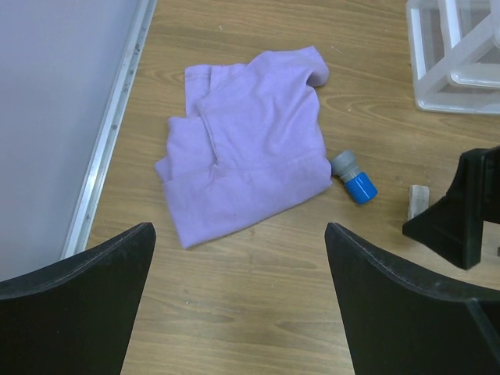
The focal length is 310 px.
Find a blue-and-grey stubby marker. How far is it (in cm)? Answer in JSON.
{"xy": [360, 187], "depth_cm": 35.6}
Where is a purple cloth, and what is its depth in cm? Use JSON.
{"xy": [245, 159], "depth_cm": 35.2}
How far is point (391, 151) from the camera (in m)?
0.39
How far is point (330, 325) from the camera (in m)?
0.35
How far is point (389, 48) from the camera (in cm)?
42.0
